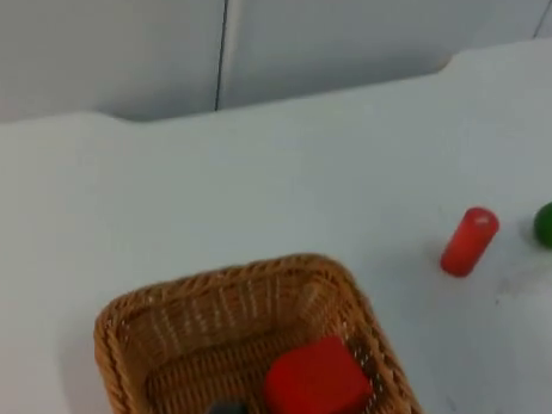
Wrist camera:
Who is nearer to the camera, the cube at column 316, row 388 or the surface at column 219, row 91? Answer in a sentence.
In the comparison between the cube at column 316, row 388 and the surface at column 219, row 91, the closer to the camera is the cube at column 316, row 388.
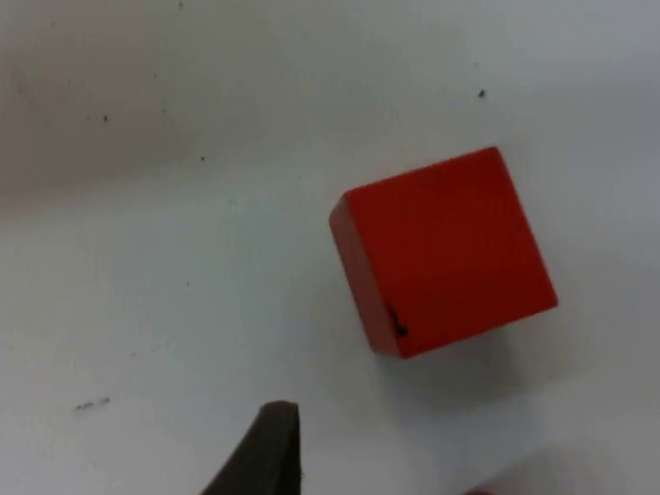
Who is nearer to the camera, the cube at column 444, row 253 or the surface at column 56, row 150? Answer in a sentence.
In the comparison between the cube at column 444, row 253 and the surface at column 56, row 150, the closer to the camera is the cube at column 444, row 253.
